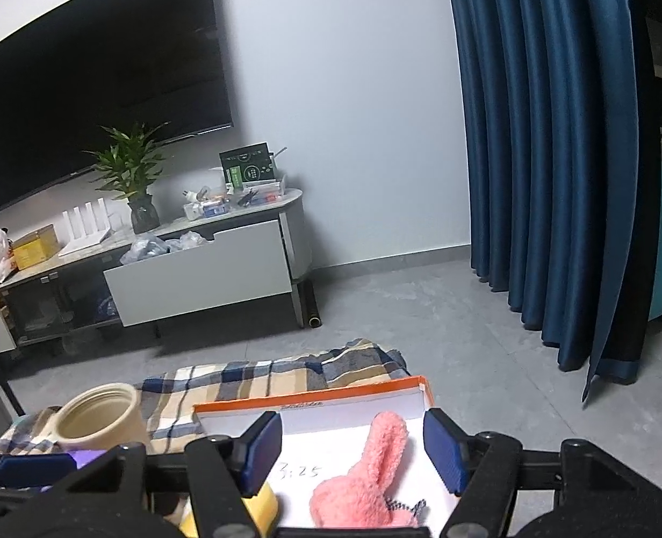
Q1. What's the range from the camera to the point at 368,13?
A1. about 1373 millimetres

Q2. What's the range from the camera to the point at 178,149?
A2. about 1502 millimetres

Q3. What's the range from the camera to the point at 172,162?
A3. about 1515 millimetres

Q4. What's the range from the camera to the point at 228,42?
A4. about 1380 millimetres

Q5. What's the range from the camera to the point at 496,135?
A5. about 1215 millimetres

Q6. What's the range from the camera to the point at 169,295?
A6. about 1208 millimetres

